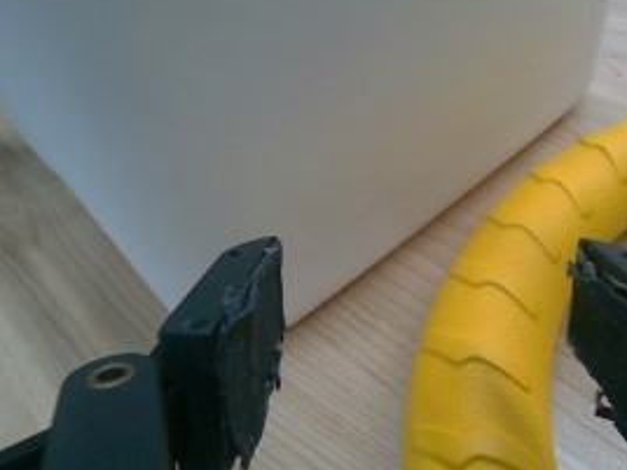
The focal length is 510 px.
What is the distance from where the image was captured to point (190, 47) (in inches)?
4.90

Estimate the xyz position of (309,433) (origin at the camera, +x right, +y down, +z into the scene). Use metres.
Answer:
(-0.001, 0.068, 0.174)

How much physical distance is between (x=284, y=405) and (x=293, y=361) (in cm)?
1.8

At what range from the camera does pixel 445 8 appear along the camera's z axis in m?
0.17

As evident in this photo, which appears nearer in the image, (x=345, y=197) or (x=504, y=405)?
(x=504, y=405)

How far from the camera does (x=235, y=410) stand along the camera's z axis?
0.07 m

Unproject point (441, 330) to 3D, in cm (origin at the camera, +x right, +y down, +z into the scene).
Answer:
(3.8, 2.8, 14.6)

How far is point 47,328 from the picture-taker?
0.799ft

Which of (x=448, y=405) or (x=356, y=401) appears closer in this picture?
(x=448, y=405)

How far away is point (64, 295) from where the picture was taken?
25.7 centimetres

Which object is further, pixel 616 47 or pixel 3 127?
pixel 3 127

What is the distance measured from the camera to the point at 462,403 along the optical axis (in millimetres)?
127

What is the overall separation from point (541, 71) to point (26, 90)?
0.20m

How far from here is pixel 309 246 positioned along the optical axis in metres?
0.18

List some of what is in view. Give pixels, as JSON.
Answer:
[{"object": "ring", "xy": [497, 361]}]

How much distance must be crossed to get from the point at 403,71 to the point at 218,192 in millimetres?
73

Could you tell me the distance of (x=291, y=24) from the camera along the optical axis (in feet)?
0.45
